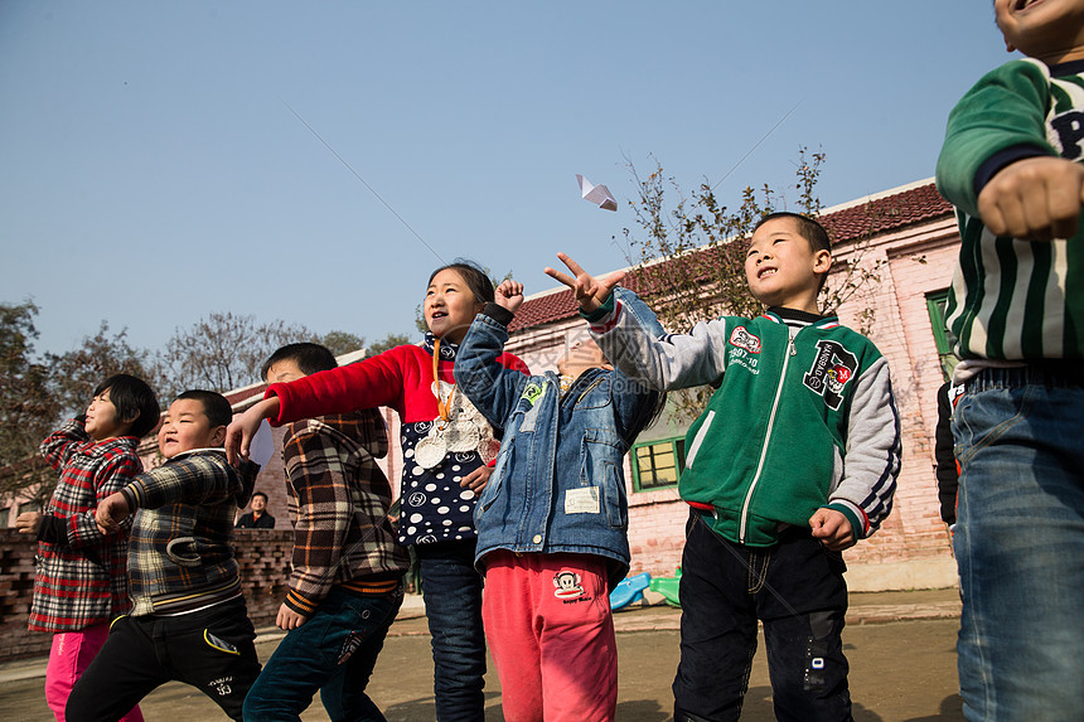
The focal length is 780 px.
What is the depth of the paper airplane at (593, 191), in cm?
264.5
